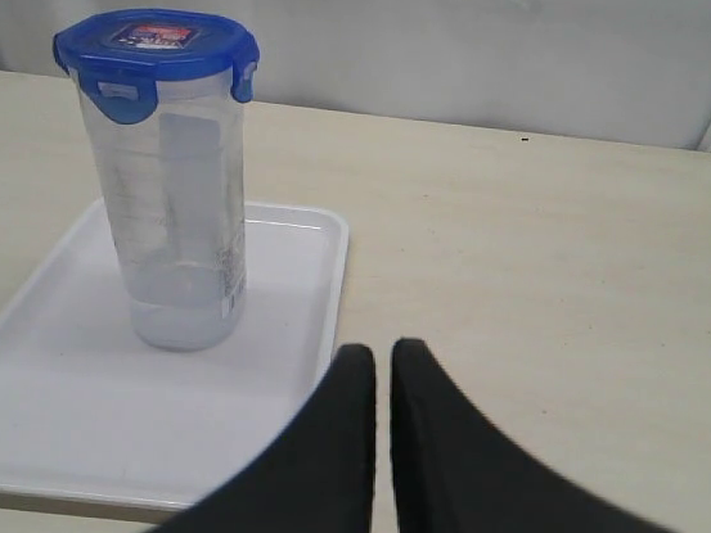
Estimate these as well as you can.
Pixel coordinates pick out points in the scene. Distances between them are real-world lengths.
distance the spot at <646, 238> to the spot at <334, 393> ... 49.3 centimeters
the spot at <625, 76> z distance from camera ... 63.3 centimeters
further back: the spot at <559, 156> or the spot at <215, 347> ... the spot at <559, 156>
depth of the spot at <28, 504> ... 29.3 centimeters
distance camera to the spot at <646, 238> ... 52.2 centimeters
the spot at <28, 504> / the spot at <215, 347> distance ... 12.4 centimeters
